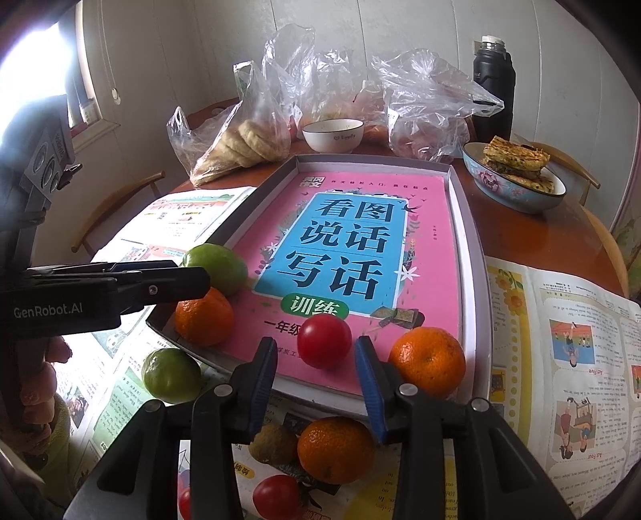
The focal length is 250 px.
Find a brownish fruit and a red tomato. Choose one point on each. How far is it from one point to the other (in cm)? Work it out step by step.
Brownish fruit: at (275, 444), depth ≈ 10.6 cm
Red tomato: at (325, 340), depth ≈ 13.1 cm
Offset in the image plane ≈ 5.9 cm
Depth offset = 13.1 - 10.6 = 2.5 cm
Total distance = √(offset in the image plane² + depth offset²) = √(5.9² + 2.5²) = 6.4 cm
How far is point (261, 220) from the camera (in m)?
0.270
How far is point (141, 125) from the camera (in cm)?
72.3
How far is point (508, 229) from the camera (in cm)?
22.8
